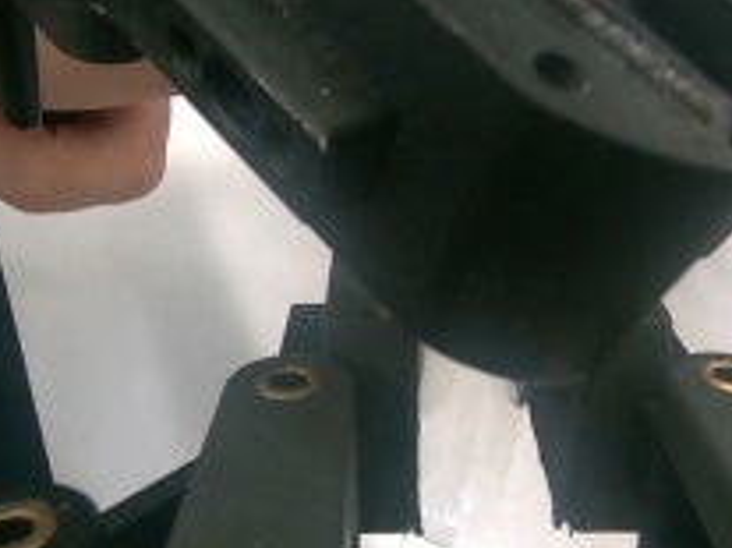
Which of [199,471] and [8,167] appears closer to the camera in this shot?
[199,471]

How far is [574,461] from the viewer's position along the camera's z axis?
9.3 cm

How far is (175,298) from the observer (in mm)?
249

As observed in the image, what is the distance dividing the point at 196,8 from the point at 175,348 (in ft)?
0.632

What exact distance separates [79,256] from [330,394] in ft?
0.673

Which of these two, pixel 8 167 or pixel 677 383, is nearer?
pixel 677 383

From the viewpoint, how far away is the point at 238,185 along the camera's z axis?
27.8 centimetres

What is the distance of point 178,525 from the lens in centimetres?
6.6

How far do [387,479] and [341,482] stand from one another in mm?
24

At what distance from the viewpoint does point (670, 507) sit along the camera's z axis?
8.7 centimetres

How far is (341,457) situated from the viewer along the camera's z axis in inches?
2.94

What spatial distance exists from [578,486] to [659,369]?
1.8 cm

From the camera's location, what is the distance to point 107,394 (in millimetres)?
230

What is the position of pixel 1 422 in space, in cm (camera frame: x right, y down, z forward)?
(-12.5, 5.1, 27.3)

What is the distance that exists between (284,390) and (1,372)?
23.5cm

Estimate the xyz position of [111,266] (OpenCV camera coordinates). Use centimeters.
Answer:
(-8.4, -0.2, 26.2)

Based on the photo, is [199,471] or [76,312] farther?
[76,312]

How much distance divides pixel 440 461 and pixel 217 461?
3.8 centimetres

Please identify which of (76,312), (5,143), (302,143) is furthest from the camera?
(76,312)

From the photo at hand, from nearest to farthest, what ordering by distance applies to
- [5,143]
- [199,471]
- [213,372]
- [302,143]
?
[302,143], [199,471], [5,143], [213,372]

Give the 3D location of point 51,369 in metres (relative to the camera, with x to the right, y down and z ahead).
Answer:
(-0.095, 0.029, 0.238)

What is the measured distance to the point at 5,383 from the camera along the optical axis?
0.283m

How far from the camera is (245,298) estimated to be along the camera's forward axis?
0.245 metres
